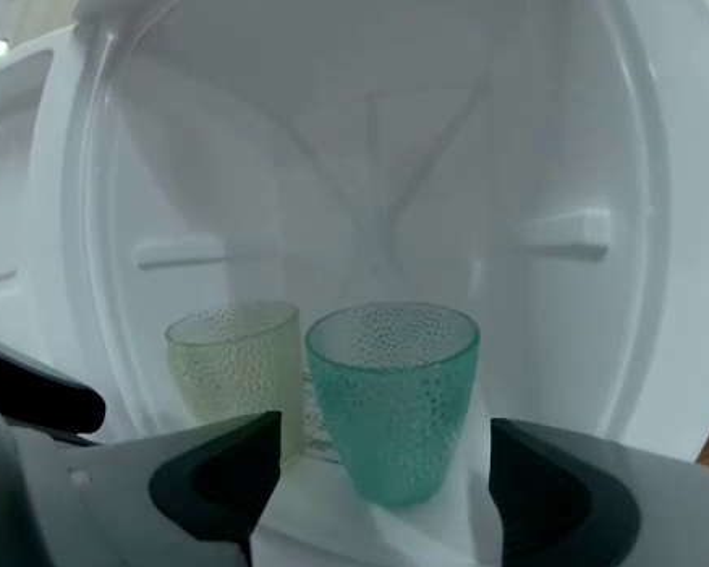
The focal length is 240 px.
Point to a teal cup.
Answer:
(394, 399)

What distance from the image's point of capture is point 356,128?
8.08 inches

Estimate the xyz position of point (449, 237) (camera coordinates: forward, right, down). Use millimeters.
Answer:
(190, 77, -39)

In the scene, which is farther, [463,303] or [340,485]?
[463,303]

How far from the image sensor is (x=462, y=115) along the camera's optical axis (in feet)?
0.555

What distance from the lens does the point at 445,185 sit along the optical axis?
18.4 cm

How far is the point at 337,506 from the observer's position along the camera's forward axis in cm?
10.9

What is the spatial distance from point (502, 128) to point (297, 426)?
262 mm

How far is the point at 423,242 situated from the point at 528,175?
0.333ft

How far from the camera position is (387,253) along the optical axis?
21.2 centimetres

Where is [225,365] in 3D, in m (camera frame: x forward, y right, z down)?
(0.112, -0.064, 0.039)

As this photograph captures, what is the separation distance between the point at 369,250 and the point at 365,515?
196 mm

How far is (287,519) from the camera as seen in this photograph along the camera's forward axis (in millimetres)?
106

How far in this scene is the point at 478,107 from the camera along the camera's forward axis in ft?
0.532

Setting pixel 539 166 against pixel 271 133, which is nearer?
pixel 539 166

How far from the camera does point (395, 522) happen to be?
0.096m

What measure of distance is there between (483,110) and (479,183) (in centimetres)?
6.3

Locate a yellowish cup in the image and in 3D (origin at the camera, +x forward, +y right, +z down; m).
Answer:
(232, 373), at (0.113, -0.061, 0.043)
